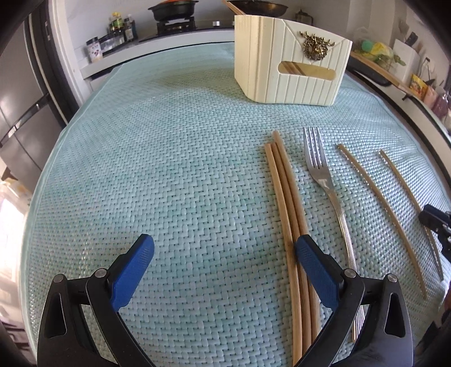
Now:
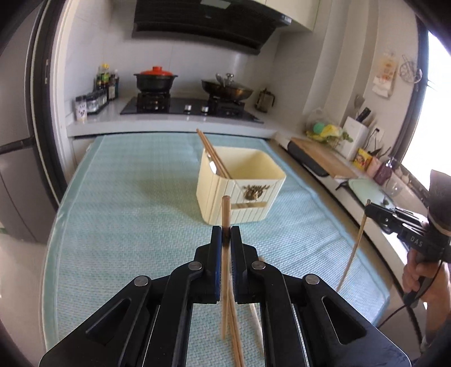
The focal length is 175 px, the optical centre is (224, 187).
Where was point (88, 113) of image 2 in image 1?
[103, 53]
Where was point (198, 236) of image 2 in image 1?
[239, 114]
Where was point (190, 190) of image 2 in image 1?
[227, 75]
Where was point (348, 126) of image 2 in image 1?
[398, 48]
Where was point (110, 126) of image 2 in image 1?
[128, 52]
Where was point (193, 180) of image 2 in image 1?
[229, 69]
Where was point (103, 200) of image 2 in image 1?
[111, 104]
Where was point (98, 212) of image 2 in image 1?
[102, 116]
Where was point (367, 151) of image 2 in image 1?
[421, 79]
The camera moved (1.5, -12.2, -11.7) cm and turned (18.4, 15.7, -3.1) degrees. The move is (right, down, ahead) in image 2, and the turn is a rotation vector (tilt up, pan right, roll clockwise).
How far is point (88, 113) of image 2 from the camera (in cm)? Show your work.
In image 1: (103, 53)
Lens distortion: too large to triangulate
Depth ≈ 58.0 cm
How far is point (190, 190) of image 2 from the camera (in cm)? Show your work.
In image 1: (227, 75)
Lens distortion: too large to triangulate
Depth ≈ 44.4 cm
